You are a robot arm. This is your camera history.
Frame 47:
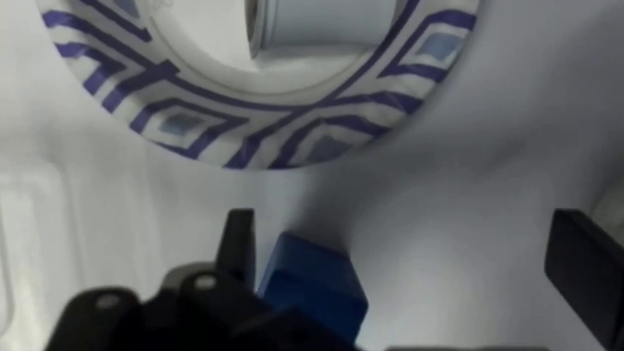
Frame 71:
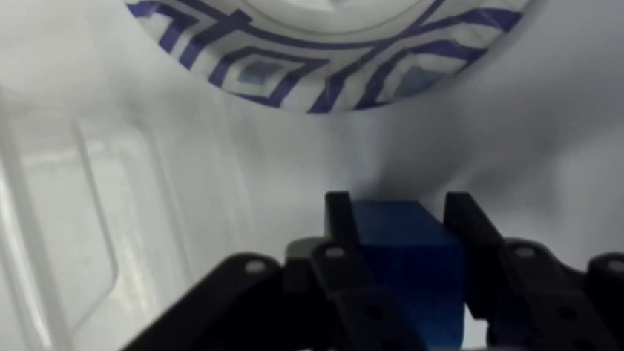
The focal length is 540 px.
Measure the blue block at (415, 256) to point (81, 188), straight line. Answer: 14.3 cm.
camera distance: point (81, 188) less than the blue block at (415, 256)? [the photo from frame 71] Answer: No.
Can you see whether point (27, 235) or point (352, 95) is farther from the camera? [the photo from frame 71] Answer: Point (27, 235).
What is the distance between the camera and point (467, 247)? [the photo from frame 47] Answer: 22.1 cm.
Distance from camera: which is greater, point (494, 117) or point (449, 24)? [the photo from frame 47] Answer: Point (494, 117).
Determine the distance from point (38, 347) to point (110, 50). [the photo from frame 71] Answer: 13.2 cm.
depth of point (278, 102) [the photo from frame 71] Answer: 16.6 cm.
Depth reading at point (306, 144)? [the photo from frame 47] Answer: 17.2 cm.
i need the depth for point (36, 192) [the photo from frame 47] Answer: 21.1 cm.
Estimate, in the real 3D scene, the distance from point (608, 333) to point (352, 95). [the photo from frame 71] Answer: 9.2 cm.
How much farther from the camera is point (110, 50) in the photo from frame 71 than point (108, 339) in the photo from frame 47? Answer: 11.3 cm.
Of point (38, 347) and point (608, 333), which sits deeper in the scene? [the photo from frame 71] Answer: Point (38, 347).
